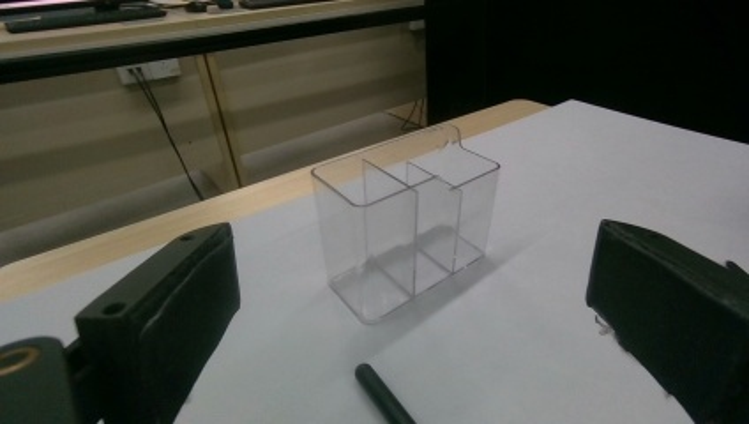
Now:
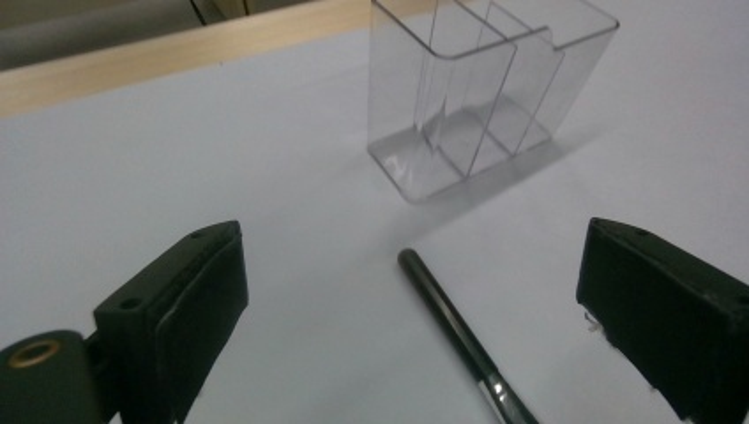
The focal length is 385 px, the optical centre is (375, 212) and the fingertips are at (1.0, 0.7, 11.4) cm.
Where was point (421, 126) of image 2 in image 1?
[366, 259]
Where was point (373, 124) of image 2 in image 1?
[330, 263]
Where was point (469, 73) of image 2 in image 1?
[384, 214]
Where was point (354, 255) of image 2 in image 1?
[317, 376]
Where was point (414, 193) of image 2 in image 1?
[368, 315]
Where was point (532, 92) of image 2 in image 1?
[447, 221]
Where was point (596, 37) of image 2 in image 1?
[483, 176]
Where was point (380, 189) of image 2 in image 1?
[340, 316]
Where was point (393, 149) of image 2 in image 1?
[348, 281]
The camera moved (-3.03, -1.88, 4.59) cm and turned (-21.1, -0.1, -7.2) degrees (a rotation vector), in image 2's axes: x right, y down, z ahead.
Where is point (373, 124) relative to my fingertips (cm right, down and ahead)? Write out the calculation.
Match in image 1: (330, 263)
Lens distortion: small
Without the rotation = (330, 263) rotated by (21.1, 0.1, 7.2) degrees = (333, 113)
Shift in x = 333 − 373 = -40 px
Pixels from centre = 333 − 375 = -42 px
Depth = (focal length × move right − pixels from centre × move ahead) ÷ shift = (385 × (-3.03) − (-42) × 4.59) ÷ (-40) = (-1166.55 − (-192.78)) ÷ (-40) = -973.77 ÷ (-40) = 24.3 cm
Right of the camera = (x − centre x) × depth ÷ focal length = (373 − 375) × 24.3 ÷ 385 = -0.1 cm
Down from the camera = (y − centre y) × depth ÷ focal length = (124 − 212) × 24.3 ÷ 385 = -5.6 cm
From the fingertips = (right, down, depth) − fingertips = (-0.1, -5.6, 24.3) − (1.0, 0.7, 11.4) = (-1.1, -6.3, 12.9) cm
Would the fingertips close on that exact spot? no
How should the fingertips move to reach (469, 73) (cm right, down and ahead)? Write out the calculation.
Match in image 1: (384, 214)
Lens distortion: small
Without the rotation = (384, 214) rotated by (21.1, 0.1, 7.2) degrees = (394, 67)
Shift in x = 394 − 469 = -75 px
Pixels from centre = 394 − 375 = 19 px
Depth = (focal length × move right − pixels from centre × move ahead) ÷ shift = (385 × (-3.03) − 19 × 4.59) ÷ (-75) = (-1166.55 − 87.21) ÷ (-75) = -1253.76 ÷ (-75) = 16.7 cm
Right of the camera = (x − centre x) × depth ÷ focal length = (469 − 375) × 16.7 ÷ 385 = 4.1 cm
Down from the camera = (y − centre y) × depth ÷ focal length = (73 − 212) × 16.7 ÷ 385 = -6.0 cm
From the fingertips = (right, down, depth) − fingertips = (4.1, -6.0, 16.7) − (1.0, 0.7, 11.4) = (3.1, -6.7, 5.3) cm
Would the fingertips close on that exact spot? no
